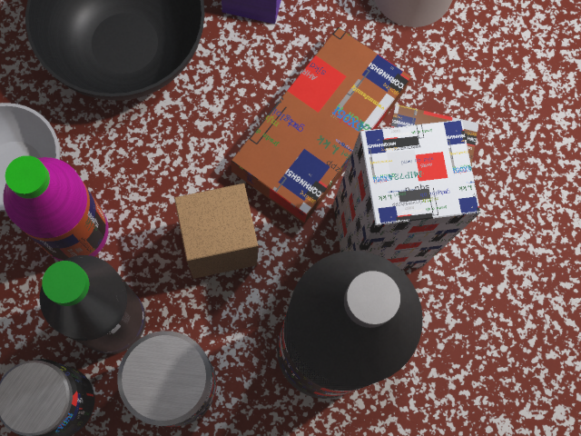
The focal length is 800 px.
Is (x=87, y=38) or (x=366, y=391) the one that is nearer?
(x=366, y=391)

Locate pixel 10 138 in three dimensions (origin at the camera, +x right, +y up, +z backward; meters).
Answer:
(-0.274, 0.078, -0.782)

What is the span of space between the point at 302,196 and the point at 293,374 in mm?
178

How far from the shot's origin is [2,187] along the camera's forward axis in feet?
2.53

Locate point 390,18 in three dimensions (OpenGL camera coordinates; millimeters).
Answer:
(104, 207, -839)

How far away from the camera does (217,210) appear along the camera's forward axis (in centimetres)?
69.3

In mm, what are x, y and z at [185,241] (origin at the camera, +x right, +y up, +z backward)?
(-89, -20, -685)

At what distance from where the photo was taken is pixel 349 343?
484 mm

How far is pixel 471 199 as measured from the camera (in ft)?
1.92

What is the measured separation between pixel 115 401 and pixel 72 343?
68 millimetres

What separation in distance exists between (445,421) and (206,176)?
323 mm

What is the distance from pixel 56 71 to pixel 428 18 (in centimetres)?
37.5

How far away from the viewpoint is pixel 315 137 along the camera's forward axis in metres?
0.77

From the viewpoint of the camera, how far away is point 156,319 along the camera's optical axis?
751 millimetres

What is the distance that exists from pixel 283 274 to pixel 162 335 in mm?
165

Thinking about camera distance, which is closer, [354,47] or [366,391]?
[366,391]

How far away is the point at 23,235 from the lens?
765mm

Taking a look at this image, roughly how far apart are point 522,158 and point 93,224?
1.390 feet

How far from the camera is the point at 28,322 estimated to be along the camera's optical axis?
2.442 ft

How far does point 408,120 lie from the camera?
0.81 m
